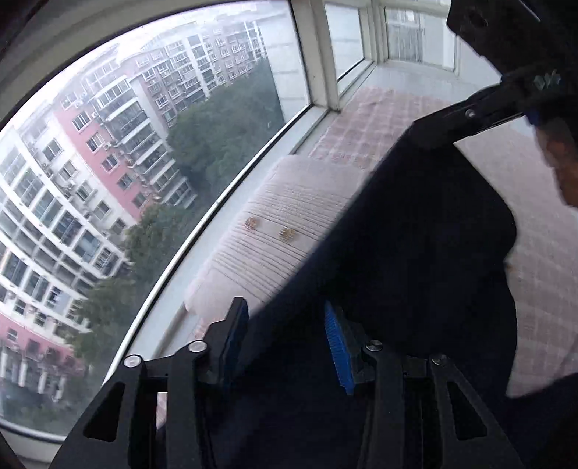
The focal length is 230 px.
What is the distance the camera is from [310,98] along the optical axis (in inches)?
16.65

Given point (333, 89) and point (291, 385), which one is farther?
point (333, 89)

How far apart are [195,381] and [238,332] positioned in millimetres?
39

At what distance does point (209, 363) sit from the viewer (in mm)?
67

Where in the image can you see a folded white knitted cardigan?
[274, 251]

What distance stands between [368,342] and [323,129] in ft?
1.291

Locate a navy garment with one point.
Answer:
(418, 251)

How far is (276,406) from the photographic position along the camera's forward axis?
0.387 ft

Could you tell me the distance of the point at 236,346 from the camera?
0.087m

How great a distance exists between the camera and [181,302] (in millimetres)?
238

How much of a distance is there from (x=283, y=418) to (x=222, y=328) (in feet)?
0.301

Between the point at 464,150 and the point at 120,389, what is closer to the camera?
the point at 120,389

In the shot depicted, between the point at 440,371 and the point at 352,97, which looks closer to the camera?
the point at 440,371

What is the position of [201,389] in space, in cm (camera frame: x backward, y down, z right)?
(-5.6, 5.0, -2.8)

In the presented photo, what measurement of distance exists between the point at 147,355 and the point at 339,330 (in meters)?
0.247

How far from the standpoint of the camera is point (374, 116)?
392 millimetres

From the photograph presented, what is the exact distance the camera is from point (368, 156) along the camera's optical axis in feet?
1.050

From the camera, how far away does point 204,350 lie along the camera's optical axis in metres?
0.070

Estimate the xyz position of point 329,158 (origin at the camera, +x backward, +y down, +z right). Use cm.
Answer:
(-33.5, -11.9, 6.3)
